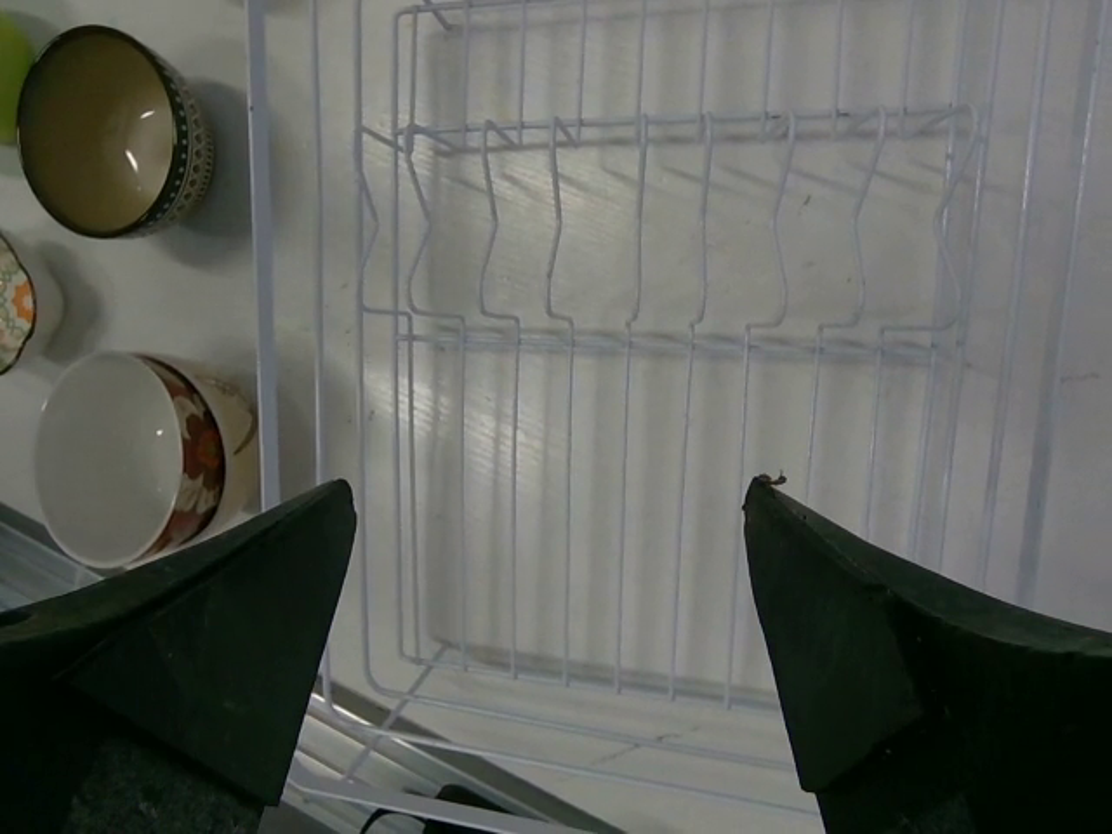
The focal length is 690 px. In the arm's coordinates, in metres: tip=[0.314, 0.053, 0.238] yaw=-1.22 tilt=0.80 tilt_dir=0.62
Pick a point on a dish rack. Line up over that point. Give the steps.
Dish rack: at (688, 247)
Going straight down, the gripper lands at: (677, 402)
Offset right in the image ≈ 0.005 m
Offset up in the image ≈ 0.081 m
Image right, in the arm's axes = (cos(yaw), sin(yaw)) = (cos(-1.22), sin(-1.22)) = (0.344, -0.939)
Image up, in the arm's axes = (-sin(yaw), cos(yaw)) = (0.939, 0.344)
Move = offset right × image right + offset up × image up = 0.005 × (0.344, -0.939) + 0.081 × (0.939, 0.344) = (0.078, 0.023) m
Target = tip + move = (0.314, 0.053) + (0.078, 0.023) = (0.392, 0.076) m
Length of the move = √(0.078² + 0.023²) = 0.081 m
Lined up already (within 0.02 m)? 0.081 ≥ 0.02, so no
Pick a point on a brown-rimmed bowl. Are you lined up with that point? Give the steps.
Brown-rimmed bowl: at (113, 138)
Going straight down, the gripper lands at: (677, 402)
Offset right in the image ≈ -0.341 m
Offset up in the image ≈ 0.158 m
Image right, in the arm's axes = (cos(yaw), sin(yaw)) = (cos(-1.22), sin(-1.22)) = (0.344, -0.939)
Image up, in the arm's axes = (-sin(yaw), cos(yaw)) = (0.939, 0.344)
Move = offset right × image right + offset up × image up = -0.341 × (0.344, -0.939) + 0.158 × (0.939, 0.344) = (0.031, 0.375) m
Target = tip + move = (0.314, 0.053) + (0.031, 0.375) = (0.345, 0.428) m
Length of the move = √(0.031² + 0.375²) = 0.376 m
Lined up (within 0.02 m)? 0.376 ≥ 0.02, so no
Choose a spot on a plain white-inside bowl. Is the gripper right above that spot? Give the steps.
Plain white-inside bowl: at (110, 435)
Going straight down, the gripper lands at: (677, 402)
Offset right in the image ≈ -0.339 m
Offset up in the image ≈ -0.023 m
Image right, in the arm's axes = (cos(yaw), sin(yaw)) = (cos(-1.22), sin(-1.22)) = (0.344, -0.939)
Image up, in the arm's axes = (-sin(yaw), cos(yaw)) = (0.939, 0.344)
Move = offset right × image right + offset up × image up = -0.339 × (0.344, -0.939) + (-0.023) × (0.939, 0.344) = (-0.138, 0.310) m
Target = tip + move = (0.314, 0.053) + (-0.138, 0.310) = (0.176, 0.363) m
Length of the move = √((-0.138)² + 0.310²) = 0.339 m
Lined up (within 0.02 m)? 0.339 ≥ 0.02, so no
